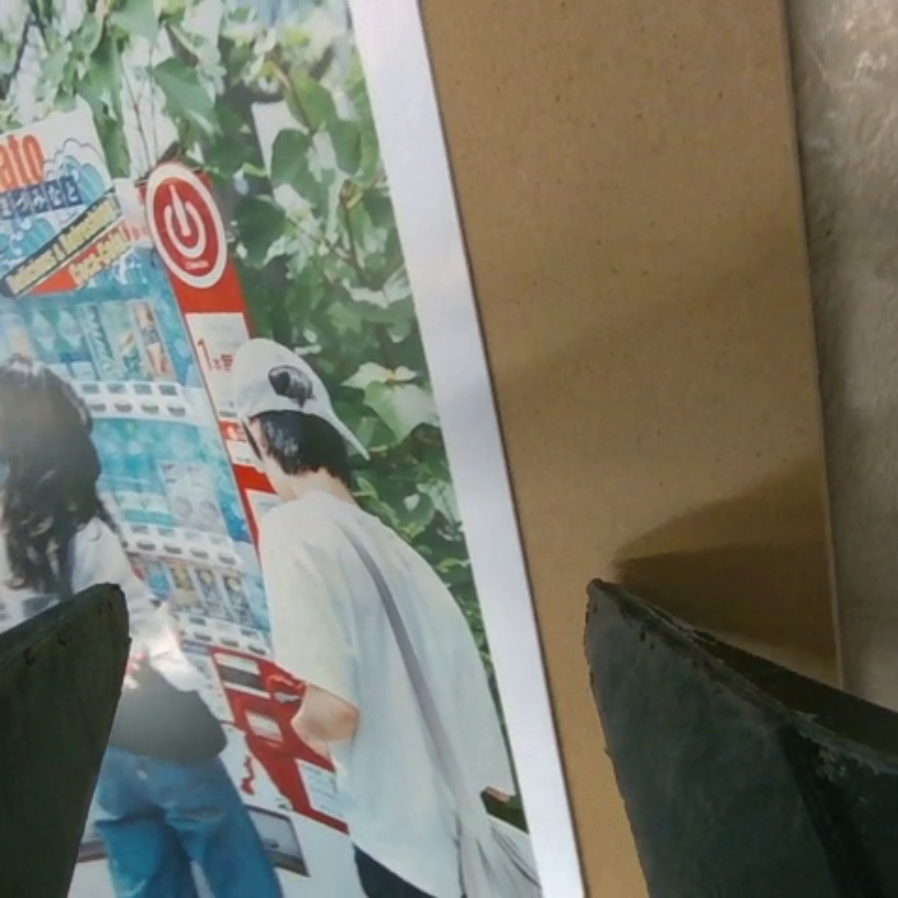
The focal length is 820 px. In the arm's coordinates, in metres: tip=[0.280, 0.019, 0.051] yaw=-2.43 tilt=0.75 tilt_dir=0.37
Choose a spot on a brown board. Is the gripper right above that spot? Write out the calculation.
Brown board: pixel (614, 101)
Going straight down, the gripper lands at: (462, 516)
Error right in the picture ≈ 0.021 m
Error up in the picture ≈ 0.084 m
Picture right, in the arm's axes = (cos(yaw), sin(yaw)) = (cos(-2.43), sin(-2.43)) = (-0.757, -0.653)
Picture up, in the arm's axes = (-sin(yaw), cos(yaw)) = (0.653, -0.757)
Move = error right × picture right + error up × picture up = 0.021 × (-0.757, -0.653) + 0.084 × (0.653, -0.757) = (0.039, -0.077) m
New position = tip + move = (0.280, 0.019) + (0.039, -0.077) = (0.319, -0.058) m
Distance to move = √(0.039² + (-0.077)²) = 0.086 m
Lined up (within 0.02 m)? 0.086 ≥ 0.02, so no
